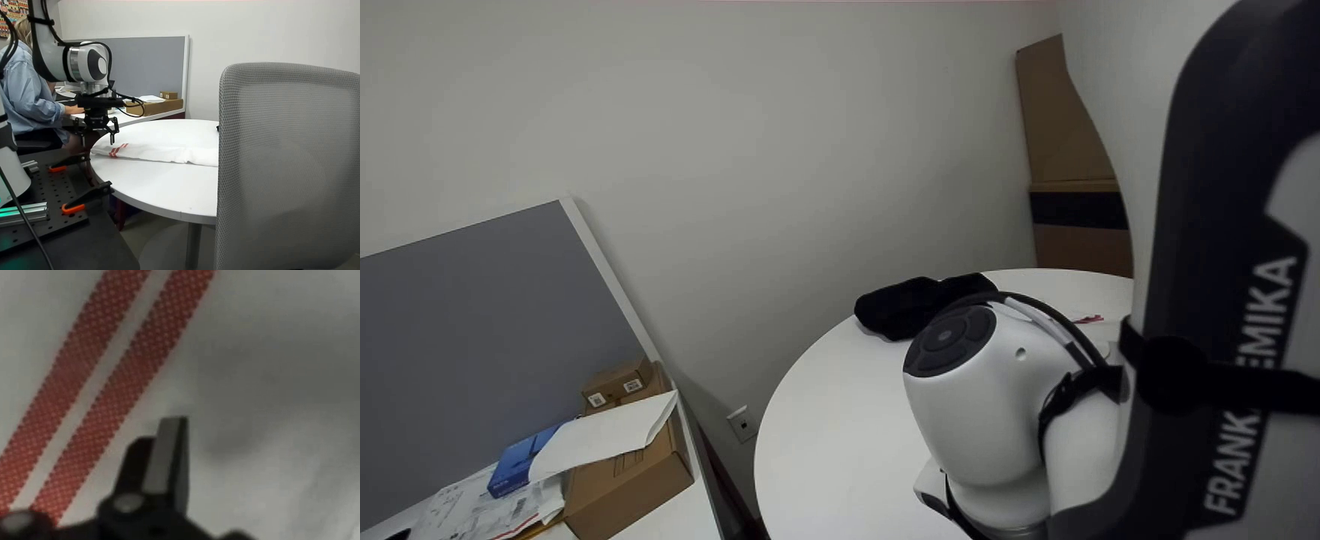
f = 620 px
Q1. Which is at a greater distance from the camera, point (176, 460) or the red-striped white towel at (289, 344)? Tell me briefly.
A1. The red-striped white towel at (289, 344) is deeper.

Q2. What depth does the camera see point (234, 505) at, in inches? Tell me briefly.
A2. Estimated at 7.7 inches.

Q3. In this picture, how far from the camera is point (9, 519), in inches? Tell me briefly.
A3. Somewhere near 4.3 inches.

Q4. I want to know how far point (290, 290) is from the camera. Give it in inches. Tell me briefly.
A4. About 7.0 inches.

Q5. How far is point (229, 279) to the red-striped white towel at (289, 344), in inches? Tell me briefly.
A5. The distance is about 1.0 inches.

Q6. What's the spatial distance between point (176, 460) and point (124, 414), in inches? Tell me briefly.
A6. Somewhere around 2.3 inches.

